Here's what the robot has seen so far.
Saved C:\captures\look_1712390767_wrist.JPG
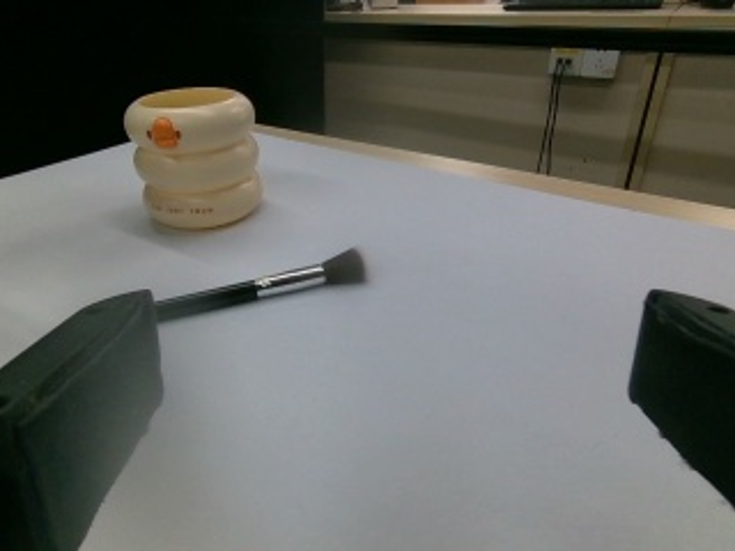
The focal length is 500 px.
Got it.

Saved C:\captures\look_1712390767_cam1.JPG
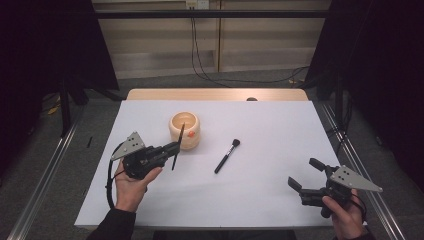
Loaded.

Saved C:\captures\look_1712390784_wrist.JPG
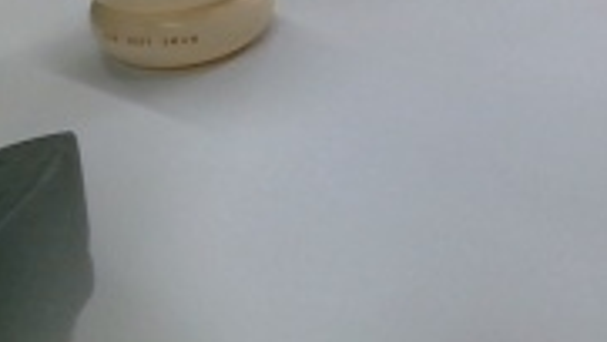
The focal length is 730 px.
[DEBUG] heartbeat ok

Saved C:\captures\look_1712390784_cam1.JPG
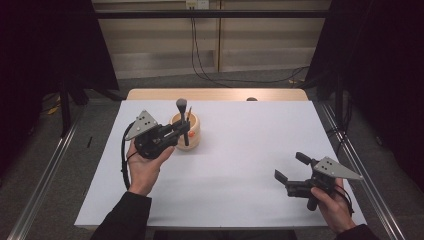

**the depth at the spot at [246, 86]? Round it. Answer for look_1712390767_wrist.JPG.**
about 135 centimetres

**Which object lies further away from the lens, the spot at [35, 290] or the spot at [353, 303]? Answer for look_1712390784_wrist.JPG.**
the spot at [353, 303]

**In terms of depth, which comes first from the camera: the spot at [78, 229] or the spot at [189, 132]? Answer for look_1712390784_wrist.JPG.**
the spot at [78, 229]

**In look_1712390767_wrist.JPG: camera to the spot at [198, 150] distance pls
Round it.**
about 37 centimetres

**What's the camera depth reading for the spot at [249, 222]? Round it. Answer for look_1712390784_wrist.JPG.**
about 28 centimetres

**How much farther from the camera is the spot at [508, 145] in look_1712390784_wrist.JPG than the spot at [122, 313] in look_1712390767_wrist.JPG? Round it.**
22 centimetres

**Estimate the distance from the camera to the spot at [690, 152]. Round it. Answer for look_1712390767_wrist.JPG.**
about 135 centimetres

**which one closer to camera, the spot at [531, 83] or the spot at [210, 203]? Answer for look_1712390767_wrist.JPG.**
the spot at [210, 203]

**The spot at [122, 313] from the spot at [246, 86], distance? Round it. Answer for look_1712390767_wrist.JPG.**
about 141 centimetres

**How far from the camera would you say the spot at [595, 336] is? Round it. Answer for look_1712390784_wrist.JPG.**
about 22 centimetres

